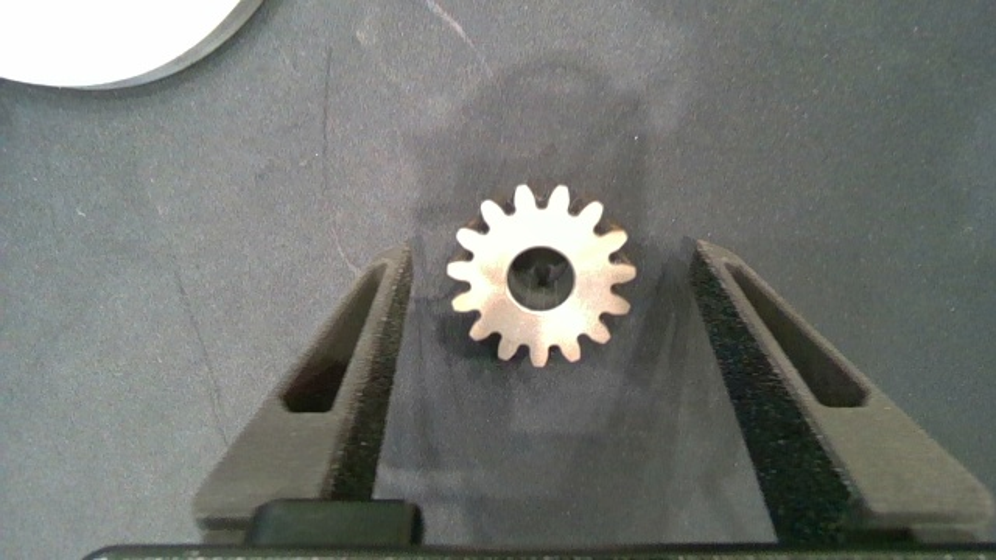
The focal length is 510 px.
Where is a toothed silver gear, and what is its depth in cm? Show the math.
Location: (537, 227)
Edges: (525, 186), (554, 344)
Apparent span = sqrt((554 - 525)^2 + (344 - 186)^2) = 161 px
Physical span: about 3.6 cm
Depth = focal length * physical span / apparent span = 510 * 3.6 / 161 = 11.4 cm
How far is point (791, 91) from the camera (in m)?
0.123
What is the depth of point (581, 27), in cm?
12.3
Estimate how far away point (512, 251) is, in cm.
11.1
